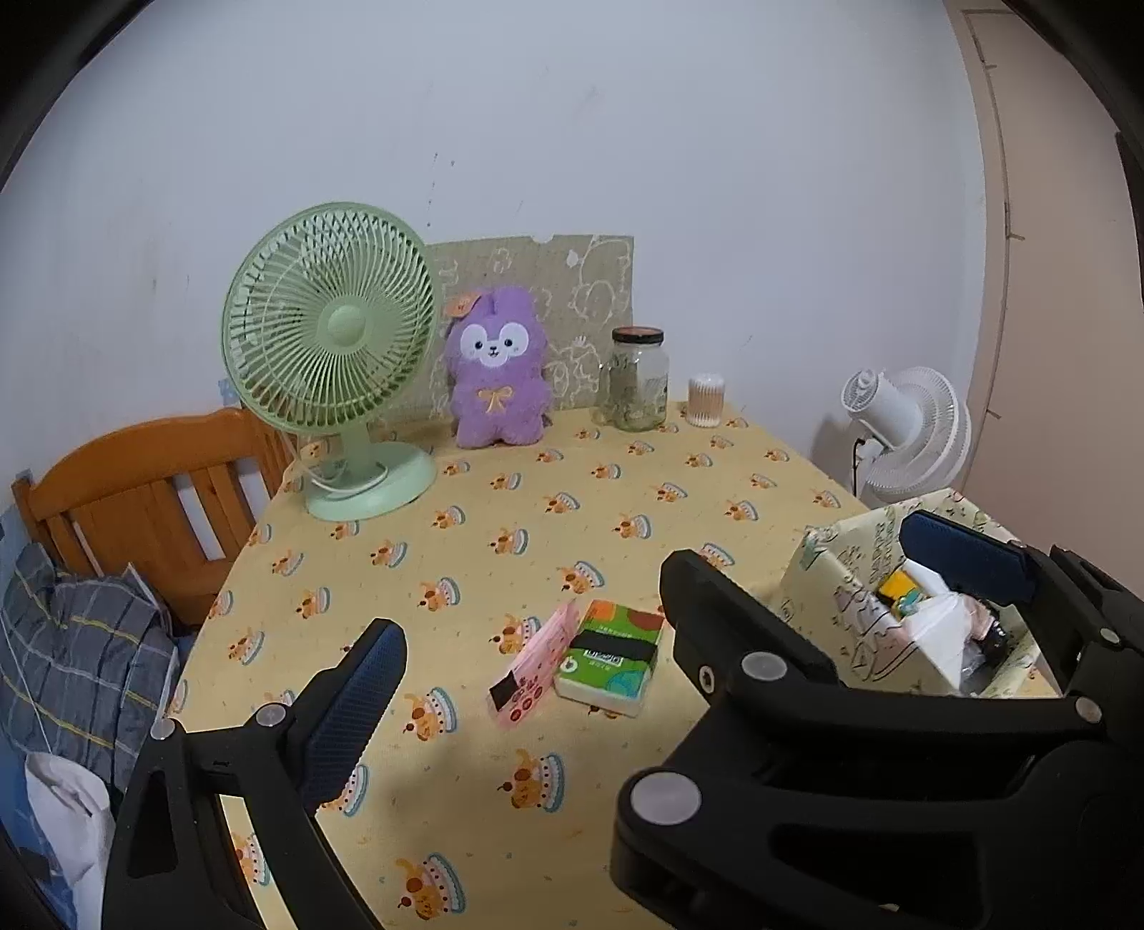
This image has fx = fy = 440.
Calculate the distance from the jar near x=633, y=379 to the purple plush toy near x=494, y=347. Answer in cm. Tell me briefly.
Looks like 19.2 cm.

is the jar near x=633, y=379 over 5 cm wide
Yes

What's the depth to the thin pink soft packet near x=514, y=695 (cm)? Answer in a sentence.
It's roughly 23.6 cm from the lens.

